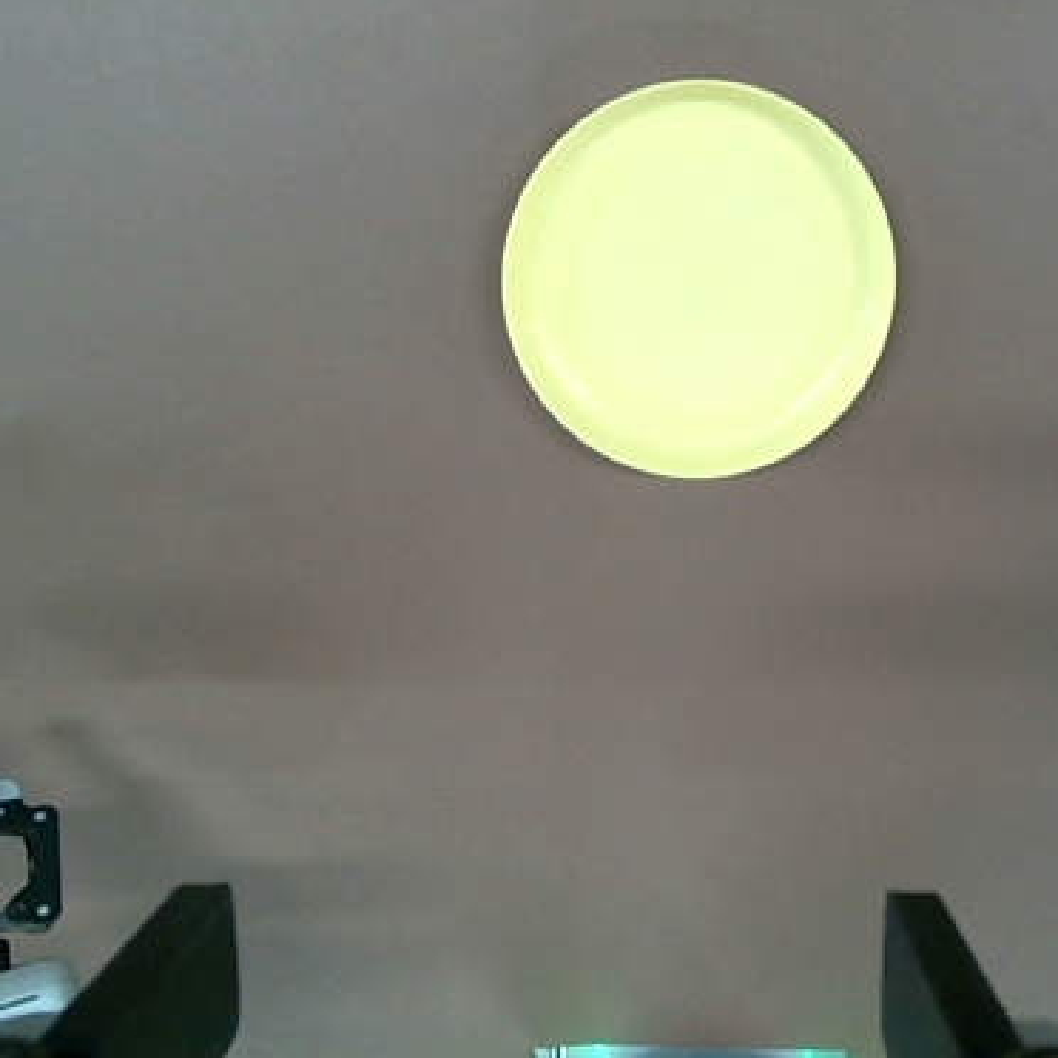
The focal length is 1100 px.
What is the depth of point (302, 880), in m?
0.629
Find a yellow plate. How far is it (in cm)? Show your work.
Position in the image: (698, 246)
Edges: (699, 81), (699, 476)
Apparent span = 476 - 81 = 395 px
Physical span ≈ 18.5 cm
Distance = focal length × physical span / apparent span = 1100 × 18.5 / 395 = 51.5 cm
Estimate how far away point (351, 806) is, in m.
0.615
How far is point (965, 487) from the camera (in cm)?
55.5
